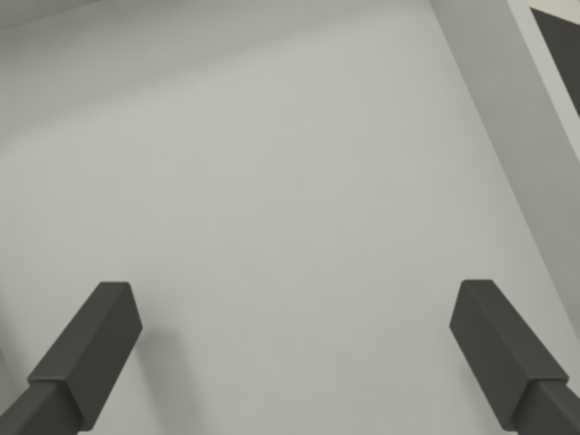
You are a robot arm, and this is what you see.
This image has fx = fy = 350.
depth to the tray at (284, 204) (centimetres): 12.9
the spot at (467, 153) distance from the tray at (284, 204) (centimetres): 7.6
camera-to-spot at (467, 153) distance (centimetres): 13.8
